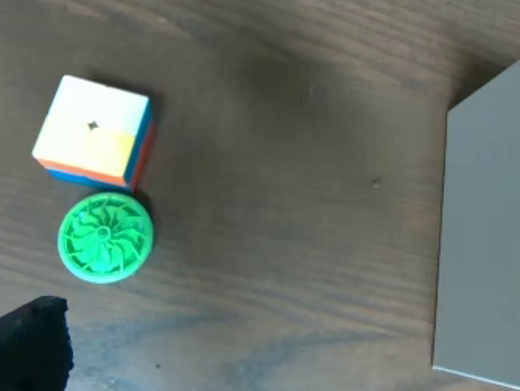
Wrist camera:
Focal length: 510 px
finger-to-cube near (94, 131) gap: 22.1 cm.
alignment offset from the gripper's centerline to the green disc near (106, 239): Left: 11.2 cm and down: 10.2 cm.
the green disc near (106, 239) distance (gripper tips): 22.3 cm.
